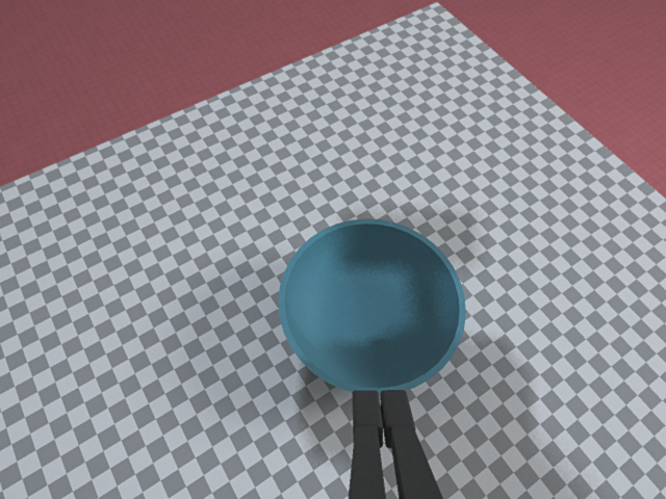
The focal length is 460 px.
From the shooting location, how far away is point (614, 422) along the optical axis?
22.3 cm

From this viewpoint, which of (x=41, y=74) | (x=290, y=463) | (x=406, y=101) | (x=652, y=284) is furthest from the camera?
(x=41, y=74)

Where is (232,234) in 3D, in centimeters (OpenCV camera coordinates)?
(-5.8, -0.9, 26.6)

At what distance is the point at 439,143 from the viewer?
302mm

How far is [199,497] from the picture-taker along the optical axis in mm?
204

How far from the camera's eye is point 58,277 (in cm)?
25.1

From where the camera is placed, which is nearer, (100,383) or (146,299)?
(100,383)

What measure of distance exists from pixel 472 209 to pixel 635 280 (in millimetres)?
98

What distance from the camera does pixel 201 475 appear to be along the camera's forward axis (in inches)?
8.19

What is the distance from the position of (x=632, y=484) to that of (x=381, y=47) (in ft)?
1.017

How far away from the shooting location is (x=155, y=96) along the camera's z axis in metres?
1.558

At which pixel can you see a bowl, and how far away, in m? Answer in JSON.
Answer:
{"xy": [372, 306], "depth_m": 0.244}

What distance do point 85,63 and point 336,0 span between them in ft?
3.187

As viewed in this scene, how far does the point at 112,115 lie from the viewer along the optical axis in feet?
4.962

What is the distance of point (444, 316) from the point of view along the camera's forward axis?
0.748 ft

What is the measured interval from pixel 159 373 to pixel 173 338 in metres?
0.019

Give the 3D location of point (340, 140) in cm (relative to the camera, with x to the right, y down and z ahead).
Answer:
(0.5, -7.2, 30.1)

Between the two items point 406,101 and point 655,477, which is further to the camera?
point 406,101
